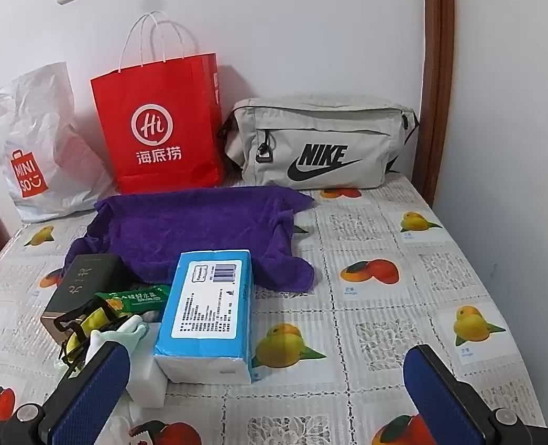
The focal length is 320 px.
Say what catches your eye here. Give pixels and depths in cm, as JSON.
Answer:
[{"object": "counter", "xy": [365, 331], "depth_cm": 35.5}, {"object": "red paper bag", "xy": [161, 122], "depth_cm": 57.0}, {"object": "green wet-wipe packet", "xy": [138, 298], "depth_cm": 34.4}, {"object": "blue-and-white tissue pack", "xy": [208, 315], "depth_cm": 31.0}]

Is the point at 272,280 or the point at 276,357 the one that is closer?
the point at 276,357

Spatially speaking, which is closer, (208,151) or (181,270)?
(181,270)

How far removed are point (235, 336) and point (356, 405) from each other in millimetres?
142

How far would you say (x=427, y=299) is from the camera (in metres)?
0.391

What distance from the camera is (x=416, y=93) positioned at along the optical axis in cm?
69.2

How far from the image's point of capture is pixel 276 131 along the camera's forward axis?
23.38 inches

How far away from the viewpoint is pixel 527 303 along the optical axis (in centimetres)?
43.7

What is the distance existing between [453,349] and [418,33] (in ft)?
2.218

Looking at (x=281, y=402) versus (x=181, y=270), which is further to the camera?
(x=181, y=270)

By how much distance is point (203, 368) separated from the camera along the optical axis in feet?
0.927

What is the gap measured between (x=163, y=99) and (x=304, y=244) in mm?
370

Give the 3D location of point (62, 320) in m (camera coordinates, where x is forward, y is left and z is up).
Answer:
(0.291, 0.236, -0.104)

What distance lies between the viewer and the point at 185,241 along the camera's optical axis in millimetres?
507

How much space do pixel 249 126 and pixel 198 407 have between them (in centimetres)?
49.6

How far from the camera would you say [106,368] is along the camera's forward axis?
0.087 metres

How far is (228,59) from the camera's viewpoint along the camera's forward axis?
63.4 cm

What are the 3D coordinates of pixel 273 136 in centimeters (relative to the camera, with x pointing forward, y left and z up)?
(59.9, 0.0, 16.3)
